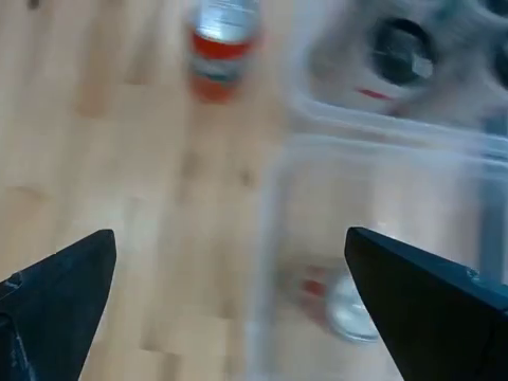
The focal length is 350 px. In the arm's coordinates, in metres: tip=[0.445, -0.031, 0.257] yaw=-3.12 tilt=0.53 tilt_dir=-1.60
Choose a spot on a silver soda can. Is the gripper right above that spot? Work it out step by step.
Silver soda can: at (383, 74)
Spot straight below the gripper: (209, 249)
Error right in the picture ~ 0.120 m
Error up in the picture ~ 0.123 m
Picture right, in the arm's axes = (cos(yaw), sin(yaw)) = (cos(-3.12), sin(-3.12)) = (-1.000, -0.022)
Picture up, in the arm's axes = (-sin(yaw), cos(yaw)) = (0.022, -1.000)
Move = error right * picture right + error up * picture up = 0.120 * (-1.000, -0.022) + 0.123 * (0.022, -1.000) = (-0.117, -0.126) m
Goal = tip + move = (0.445, -0.031) + (-0.117, -0.126) = (0.328, -0.157) m
Length of the move = sqrt((-0.117)**2 + (-0.126)**2) = 0.172 m
Lined up (within 0.02 m)? 0.172 >= 0.02, so no
